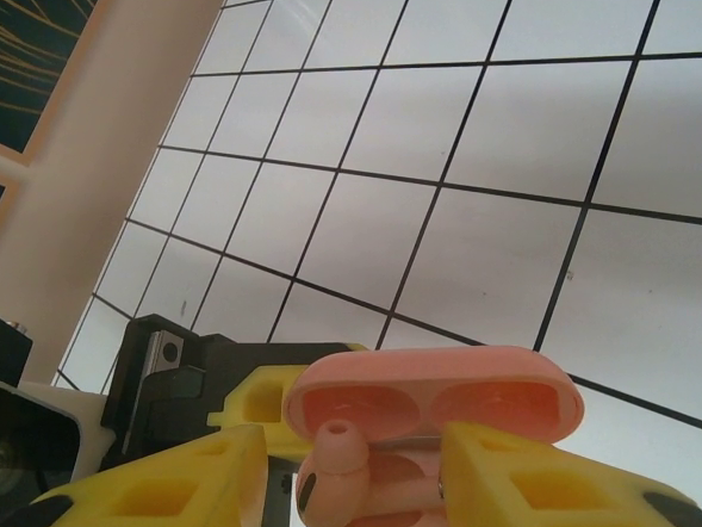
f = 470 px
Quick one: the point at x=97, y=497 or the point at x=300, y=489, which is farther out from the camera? the point at x=300, y=489
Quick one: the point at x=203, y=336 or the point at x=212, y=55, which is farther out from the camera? the point at x=212, y=55
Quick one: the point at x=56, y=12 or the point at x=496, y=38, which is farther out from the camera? the point at x=56, y=12
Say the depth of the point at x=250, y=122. approx. 49.8 cm
